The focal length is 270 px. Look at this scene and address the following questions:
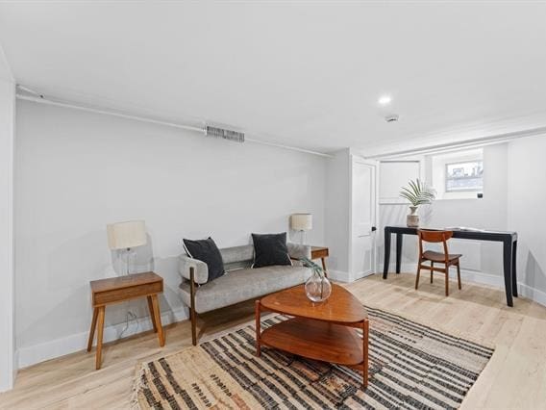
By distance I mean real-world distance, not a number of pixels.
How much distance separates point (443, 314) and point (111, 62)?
403 cm

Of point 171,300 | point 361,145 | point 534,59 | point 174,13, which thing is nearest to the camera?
point 174,13

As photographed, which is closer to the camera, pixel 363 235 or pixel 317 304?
pixel 317 304

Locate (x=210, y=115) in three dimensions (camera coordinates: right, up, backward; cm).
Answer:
(-66, 95, -290)

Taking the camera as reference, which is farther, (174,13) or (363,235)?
(363,235)

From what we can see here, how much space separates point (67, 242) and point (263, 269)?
200cm

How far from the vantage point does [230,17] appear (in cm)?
138

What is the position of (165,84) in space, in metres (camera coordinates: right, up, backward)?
(-0.85, 0.96, -2.16)

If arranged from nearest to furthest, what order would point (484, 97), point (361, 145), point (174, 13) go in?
point (174, 13) < point (484, 97) < point (361, 145)

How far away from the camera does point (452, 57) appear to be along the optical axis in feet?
5.60

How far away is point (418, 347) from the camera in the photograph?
7.83 ft

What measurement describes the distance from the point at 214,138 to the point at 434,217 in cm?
416

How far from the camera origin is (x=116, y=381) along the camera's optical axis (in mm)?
2009

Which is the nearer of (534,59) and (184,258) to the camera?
(534,59)

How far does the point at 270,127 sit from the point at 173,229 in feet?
5.50

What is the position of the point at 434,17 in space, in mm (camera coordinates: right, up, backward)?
(815, 939, -1348)

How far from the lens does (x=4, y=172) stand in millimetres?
1934

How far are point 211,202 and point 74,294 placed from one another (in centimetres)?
163

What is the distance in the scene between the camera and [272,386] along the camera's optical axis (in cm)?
190

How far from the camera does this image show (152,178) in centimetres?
293

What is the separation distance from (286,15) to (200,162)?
7.32 feet

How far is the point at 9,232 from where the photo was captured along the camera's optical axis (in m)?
1.94

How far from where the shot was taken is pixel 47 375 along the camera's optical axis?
2.10m
